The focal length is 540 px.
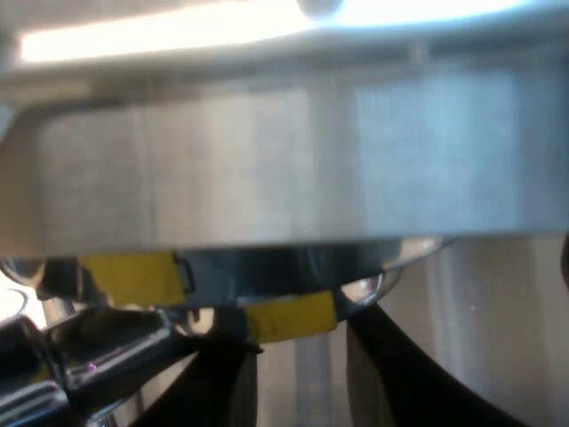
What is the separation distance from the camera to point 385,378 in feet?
0.257

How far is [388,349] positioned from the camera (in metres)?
0.086
